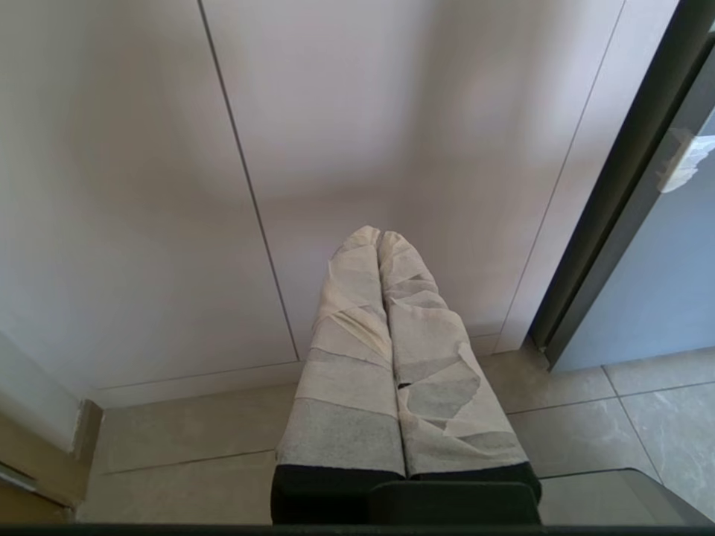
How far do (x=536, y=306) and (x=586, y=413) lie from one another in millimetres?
281

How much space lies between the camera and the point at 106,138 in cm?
56.2

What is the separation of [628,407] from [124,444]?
1112 millimetres

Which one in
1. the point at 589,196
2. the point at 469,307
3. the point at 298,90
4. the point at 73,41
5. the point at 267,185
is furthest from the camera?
the point at 469,307

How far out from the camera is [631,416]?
1.103 meters

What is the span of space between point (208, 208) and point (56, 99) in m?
0.222

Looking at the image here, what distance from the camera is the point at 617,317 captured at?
0.971m

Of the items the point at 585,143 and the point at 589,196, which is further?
the point at 589,196

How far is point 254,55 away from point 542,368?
0.966 metres

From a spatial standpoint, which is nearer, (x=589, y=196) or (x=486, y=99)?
(x=486, y=99)

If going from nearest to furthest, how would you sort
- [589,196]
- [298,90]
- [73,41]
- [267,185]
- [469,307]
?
[73,41], [298,90], [267,185], [589,196], [469,307]

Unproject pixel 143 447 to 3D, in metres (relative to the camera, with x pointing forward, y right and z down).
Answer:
(1.036, -0.465, 0.389)

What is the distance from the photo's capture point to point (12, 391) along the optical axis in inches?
30.80

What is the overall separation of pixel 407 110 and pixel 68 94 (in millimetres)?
386

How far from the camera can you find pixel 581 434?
1083 mm

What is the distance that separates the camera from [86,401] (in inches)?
39.30

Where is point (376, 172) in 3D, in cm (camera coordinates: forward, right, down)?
(68.6, 2.4, -13.3)

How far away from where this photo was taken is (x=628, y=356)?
1.126 meters

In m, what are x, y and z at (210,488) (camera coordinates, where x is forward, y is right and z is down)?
(0.988, -0.304, 0.453)

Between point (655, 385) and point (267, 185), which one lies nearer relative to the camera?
point (267, 185)

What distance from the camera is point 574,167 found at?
29.47 inches

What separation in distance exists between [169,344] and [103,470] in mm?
355

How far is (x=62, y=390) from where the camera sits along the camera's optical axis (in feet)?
3.058
